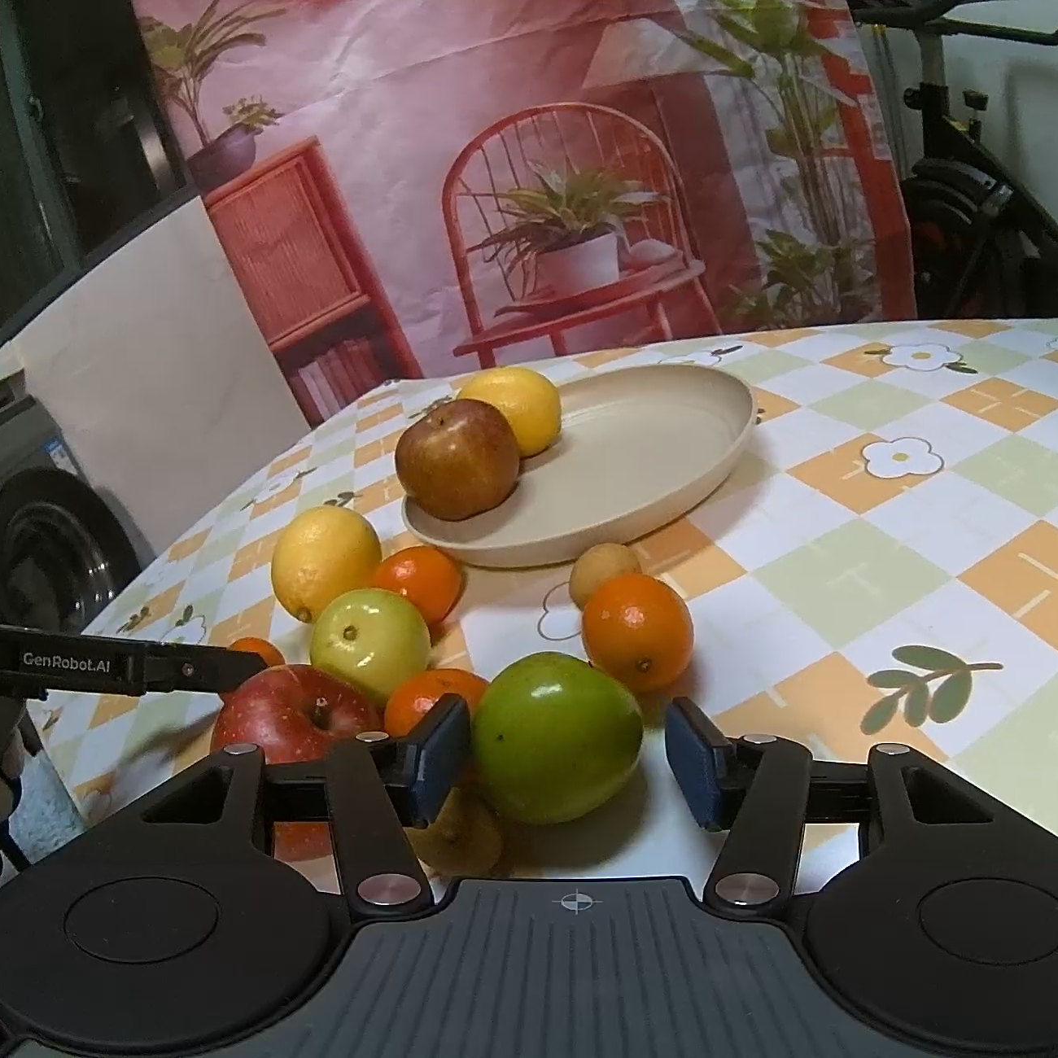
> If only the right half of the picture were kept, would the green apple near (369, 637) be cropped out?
Yes.
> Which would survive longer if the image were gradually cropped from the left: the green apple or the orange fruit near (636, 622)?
The orange fruit.
